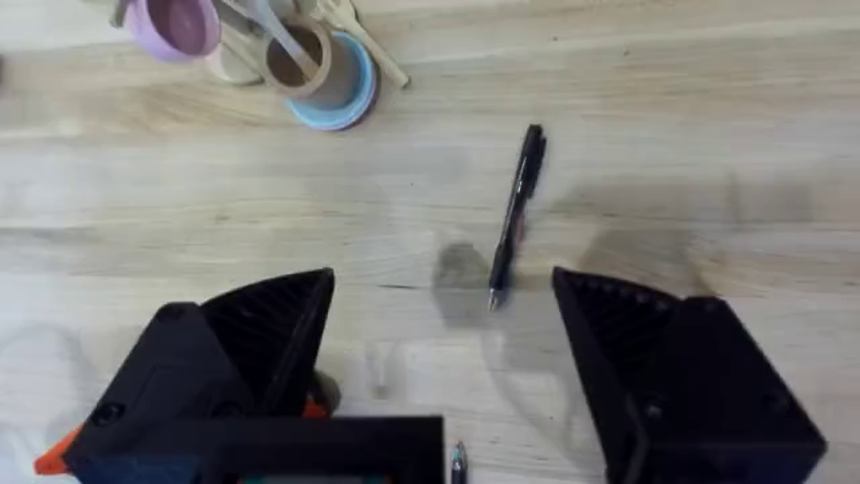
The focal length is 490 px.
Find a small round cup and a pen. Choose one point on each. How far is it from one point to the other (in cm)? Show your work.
Small round cup: pixel (175, 26), depth ≈ 34.0 cm
Pen: pixel (532, 149), depth ≈ 36.8 cm
Difference in the image plane ≈ 26.6 cm
Depth difference = 36.8 - 34.0 = 2.8 cm
Total distance = sqrt(difference in the image plane^2 + depth difference^2) = sqrt(26.6^2 + 2.8^2) = 26.7 cm
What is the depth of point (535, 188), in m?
0.375
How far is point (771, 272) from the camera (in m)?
0.333
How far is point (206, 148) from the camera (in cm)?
44.8
